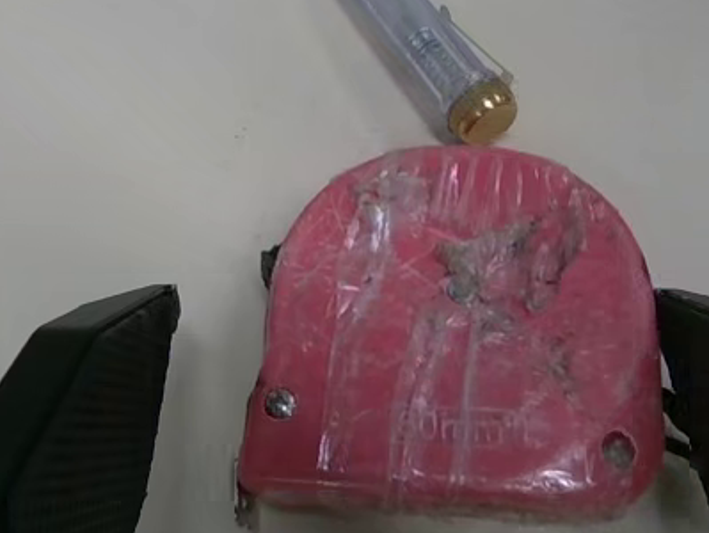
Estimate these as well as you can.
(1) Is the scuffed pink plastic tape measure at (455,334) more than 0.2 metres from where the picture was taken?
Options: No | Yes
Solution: No
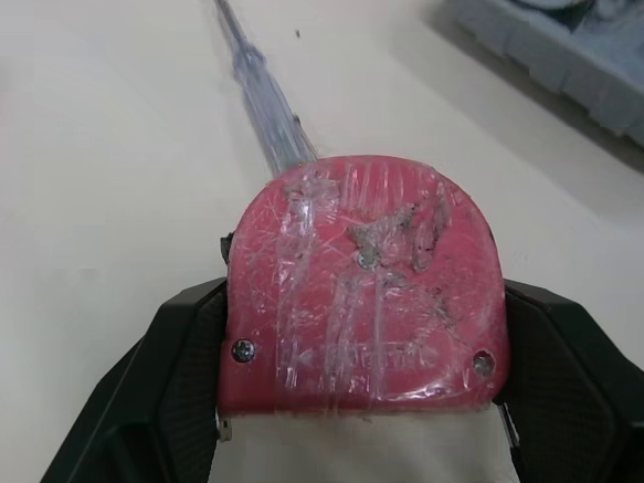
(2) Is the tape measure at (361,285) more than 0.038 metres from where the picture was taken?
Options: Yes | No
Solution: Yes
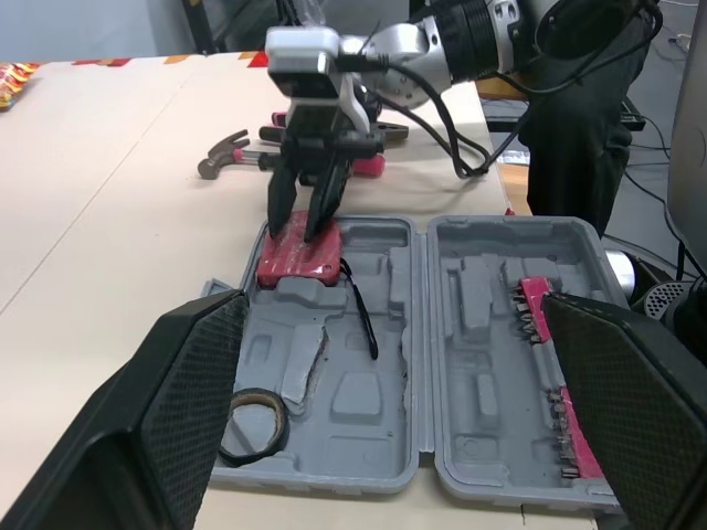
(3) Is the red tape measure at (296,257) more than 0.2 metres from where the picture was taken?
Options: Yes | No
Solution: Yes
